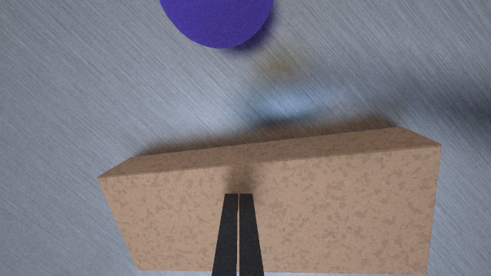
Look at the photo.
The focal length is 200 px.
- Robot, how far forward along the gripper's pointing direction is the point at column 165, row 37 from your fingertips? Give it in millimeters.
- About 33 mm along the axis.
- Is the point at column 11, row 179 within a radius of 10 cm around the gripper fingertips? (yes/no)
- no
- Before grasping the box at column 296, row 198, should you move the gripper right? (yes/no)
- yes
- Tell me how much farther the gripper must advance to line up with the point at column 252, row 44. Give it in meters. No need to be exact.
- About 0.02 m.
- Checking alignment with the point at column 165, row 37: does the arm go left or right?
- The answer is left.
